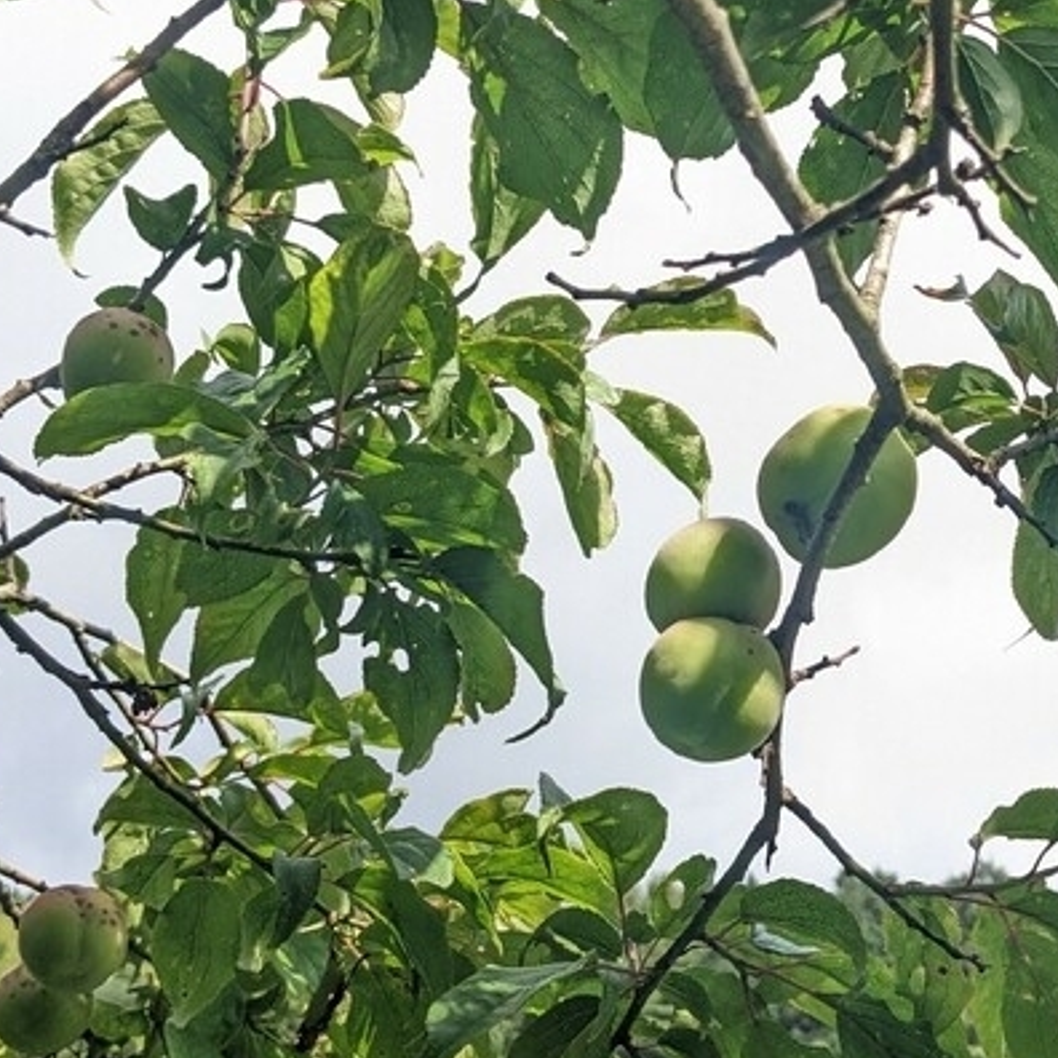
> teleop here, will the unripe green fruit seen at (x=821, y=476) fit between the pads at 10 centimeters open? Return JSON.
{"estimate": true}
